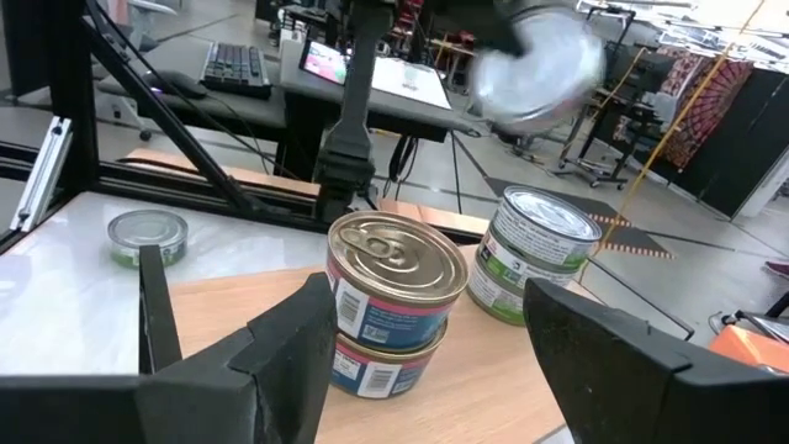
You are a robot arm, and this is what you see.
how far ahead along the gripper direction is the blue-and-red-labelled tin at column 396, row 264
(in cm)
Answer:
10.5 centimeters.
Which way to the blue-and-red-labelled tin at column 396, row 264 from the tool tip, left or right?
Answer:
Left.
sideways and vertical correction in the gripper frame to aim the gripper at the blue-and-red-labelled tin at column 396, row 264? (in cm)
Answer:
1.4 centimeters left, 4.4 centimeters down.
